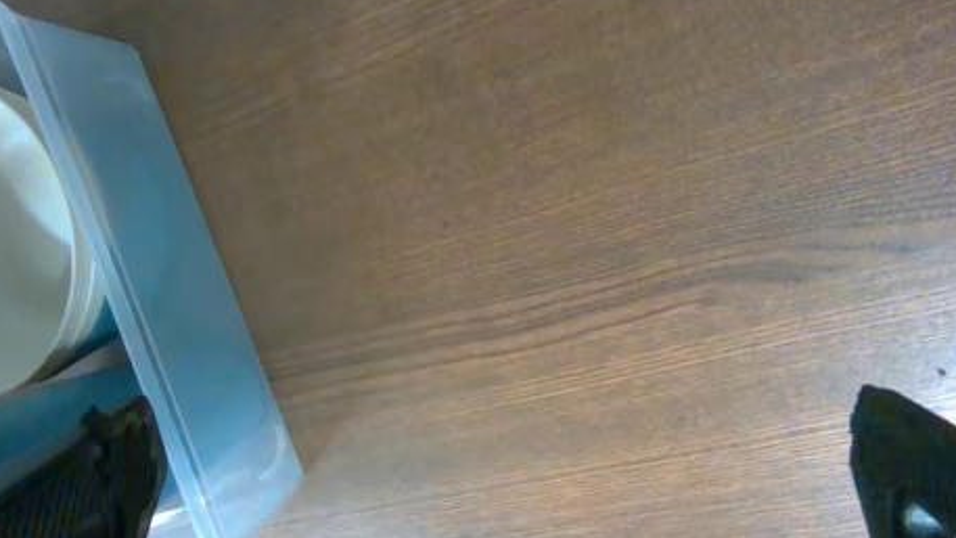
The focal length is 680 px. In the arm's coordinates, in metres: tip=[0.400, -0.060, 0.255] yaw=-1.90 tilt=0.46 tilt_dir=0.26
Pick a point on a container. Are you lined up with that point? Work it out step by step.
Container: pixel (78, 72)
Where the gripper would land: (627, 229)
Gap right in the image ≈ -0.282 m
Gap up in the image ≈ 0.081 m
Image right, in the arm's axes = (cos(yaw), sin(yaw)) = (cos(-1.90), sin(-1.90)) = (-0.323, -0.946)
Image up, in the arm's axes = (-sin(yaw), cos(yaw)) = (0.946, -0.323)
Move = gap right · image right + gap up · image up = -0.282 · (-0.323, -0.946) + 0.081 · (0.946, -0.323) = (0.168, 0.241) m
Goal = tip + move = (0.400, -0.060) + (0.168, 0.241) = (0.568, 0.181) m
Length of the move = √(0.168² + 0.241²) = 0.294 m
Lined up (within 0.02 m)? 0.294 ≥ 0.02, so no
